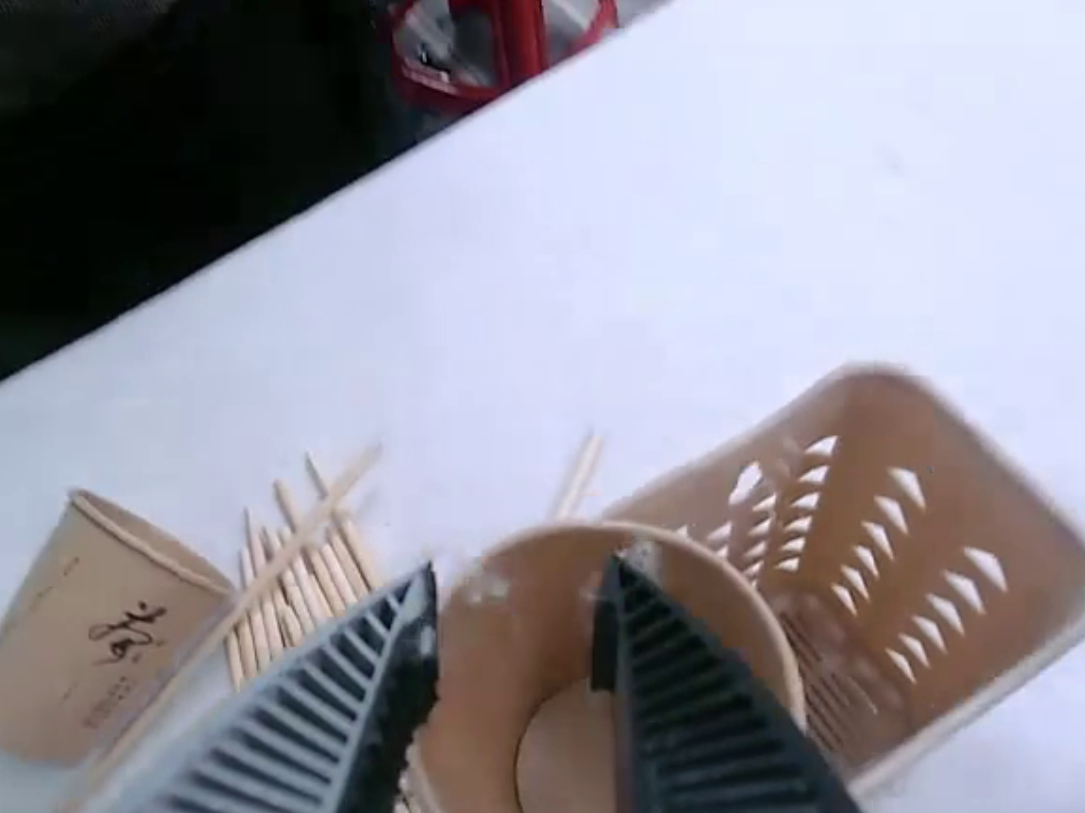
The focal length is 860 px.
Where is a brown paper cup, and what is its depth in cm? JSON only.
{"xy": [114, 604], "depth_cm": 30.3}
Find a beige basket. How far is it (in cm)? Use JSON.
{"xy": [919, 576], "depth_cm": 24.1}
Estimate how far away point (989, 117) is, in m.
0.378
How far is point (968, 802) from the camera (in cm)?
29.7
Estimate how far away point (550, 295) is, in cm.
37.1
